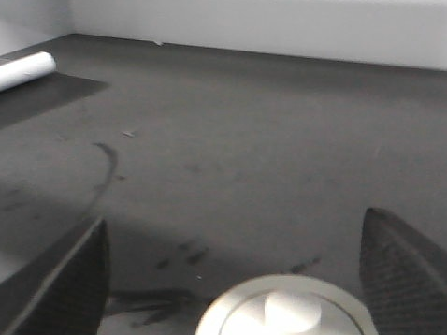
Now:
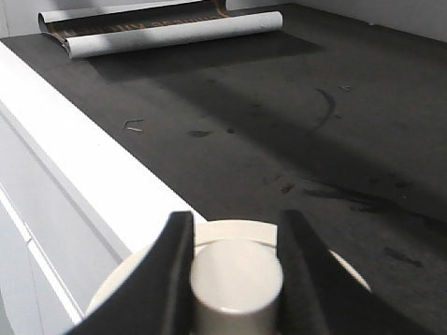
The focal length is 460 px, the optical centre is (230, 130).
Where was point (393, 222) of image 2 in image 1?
[186, 326]
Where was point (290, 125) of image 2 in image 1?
[57, 210]
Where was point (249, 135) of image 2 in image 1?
out of view
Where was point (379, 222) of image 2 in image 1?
[168, 334]
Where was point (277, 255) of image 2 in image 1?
out of view
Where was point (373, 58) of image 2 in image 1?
[162, 85]
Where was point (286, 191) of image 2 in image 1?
hidden
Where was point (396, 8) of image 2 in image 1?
[179, 23]
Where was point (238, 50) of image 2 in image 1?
out of view
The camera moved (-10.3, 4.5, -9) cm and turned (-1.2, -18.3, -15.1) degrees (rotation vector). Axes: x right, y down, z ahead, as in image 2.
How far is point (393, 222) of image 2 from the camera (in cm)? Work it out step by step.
In image 1: (186, 326)
Lens distortion: small
With the camera's turn undone = (186, 326) rotated by (1.2, 18.3, 15.1) degrees = (284, 317)
Parallax in x = 284 − 393 = -109 px
Pixels from centre = 284 − 230 = 54 px
Depth = (focal length × move right − pixels from centre × move ahead) / parallax = (460 × (-10.3) − 54 × (-9)) / (-109) = (-4738 − (-486)) / (-109) = -4252 / (-109) = 39.0 cm
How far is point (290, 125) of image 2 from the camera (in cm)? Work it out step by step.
In image 1: (57, 210)
Lens distortion: small
With the camera's turn undone = (57, 210) rotated by (1.2, 18.3, 15.1) degrees = (198, 169)
Parallax in x = 198 − 290 = -92 px
Pixels from centre = 198 − 230 = -32 px
Depth = (focal length × move right − pixels from centre × move ahead) / parallax = (460 × (-10.3) − (-32) × (-9)) / (-92) = (-4738 − 288) / (-92) = -5026 / (-92) = 54.6 cm
